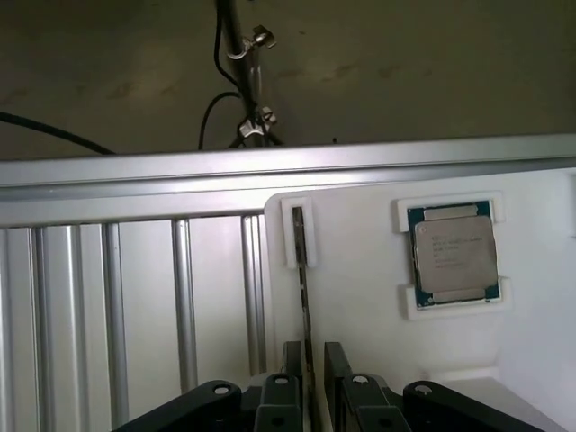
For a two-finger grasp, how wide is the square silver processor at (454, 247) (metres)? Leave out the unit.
0.041
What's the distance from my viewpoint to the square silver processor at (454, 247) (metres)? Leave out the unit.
0.182
